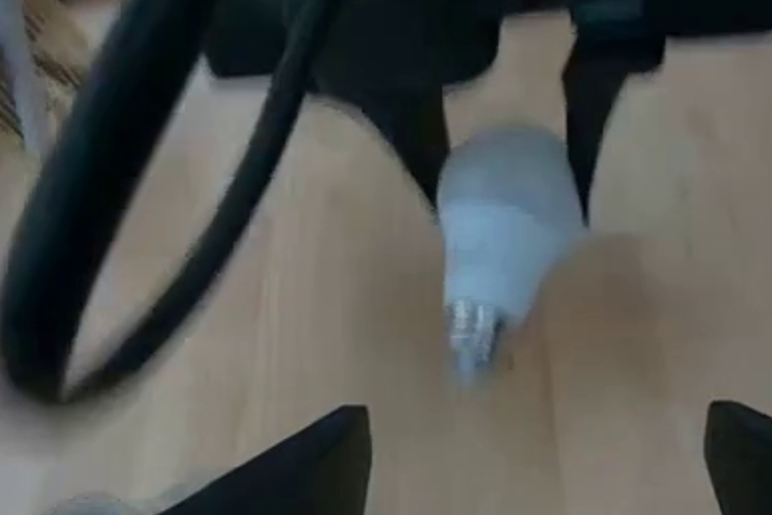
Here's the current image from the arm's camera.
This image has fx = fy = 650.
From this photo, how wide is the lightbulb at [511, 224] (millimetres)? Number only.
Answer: 48
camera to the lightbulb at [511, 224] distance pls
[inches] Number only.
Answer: 8.9
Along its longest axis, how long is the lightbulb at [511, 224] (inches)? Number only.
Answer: 2.8
